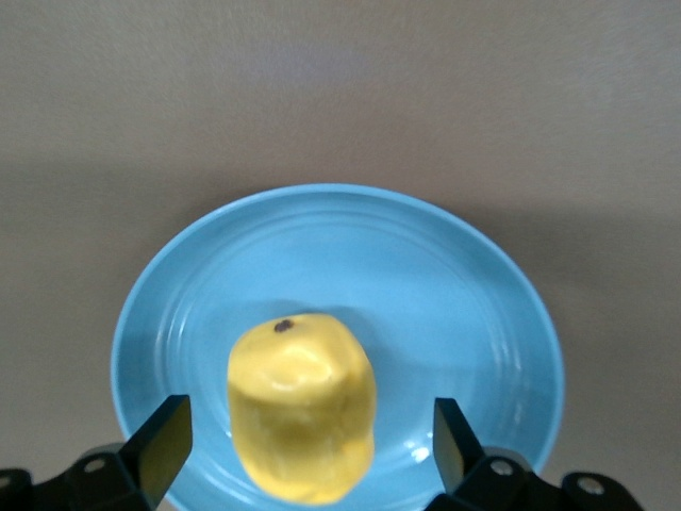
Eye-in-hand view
I need to move sideways to line up with the plate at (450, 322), and the move is 60 mm to the right.
Aligning the fingers with the plate, as seen in the wrist camera, takes a vertical move of 28 mm up.
